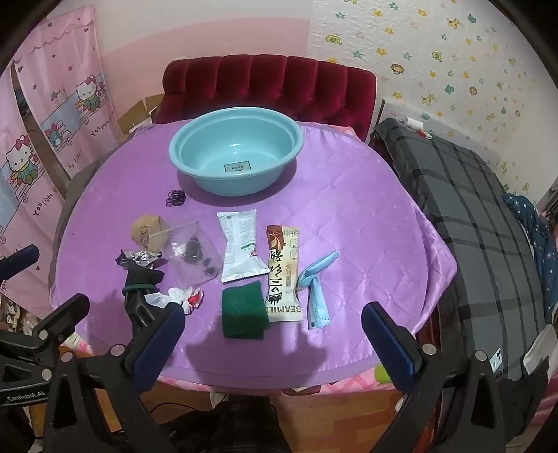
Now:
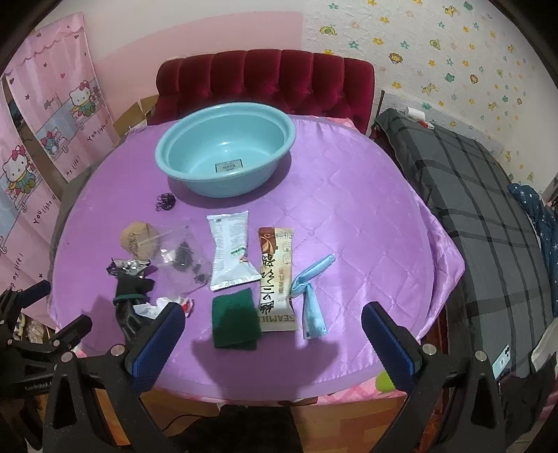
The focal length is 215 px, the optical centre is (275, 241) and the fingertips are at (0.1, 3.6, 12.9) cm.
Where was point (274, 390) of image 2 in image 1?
[279, 379]
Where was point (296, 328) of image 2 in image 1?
[301, 319]
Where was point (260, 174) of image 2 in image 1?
[269, 176]
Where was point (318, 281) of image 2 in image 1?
[322, 276]
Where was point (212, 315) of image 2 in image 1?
[222, 306]
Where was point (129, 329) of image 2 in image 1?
[139, 318]
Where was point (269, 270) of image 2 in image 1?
[277, 265]
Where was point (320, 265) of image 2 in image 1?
[324, 261]
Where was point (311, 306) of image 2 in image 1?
[316, 298]
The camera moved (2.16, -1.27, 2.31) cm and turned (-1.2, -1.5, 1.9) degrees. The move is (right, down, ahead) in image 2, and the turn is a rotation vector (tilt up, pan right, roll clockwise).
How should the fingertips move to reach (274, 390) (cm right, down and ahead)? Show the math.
In image 1: (279, 379)
Lens distortion: too large to triangulate
Depth ≈ 23.5 cm
Right of the camera ≈ -0.2 cm
Down from the camera ≈ 19.7 cm
From the fingertips = (right, down, depth) − fingertips = (-0.2, 19.7, 23.5) − (0.1, 3.6, 12.9) = (-0.3, 16.1, 10.6) cm
Would closing now pinch that exact spot? no
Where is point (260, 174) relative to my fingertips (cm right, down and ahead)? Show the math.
In image 1: (269, 176)
Lens distortion: too large to triangulate
Depth ≈ 35.0 cm
Right of the camera ≈ -2.6 cm
Down from the camera ≈ -11.4 cm
From the fingertips = (right, down, depth) − fingertips = (-2.6, -11.4, 35.0) − (0.1, 3.6, 12.9) = (-2.7, -15.0, 22.1) cm
Would closing now pinch that exact spot? no
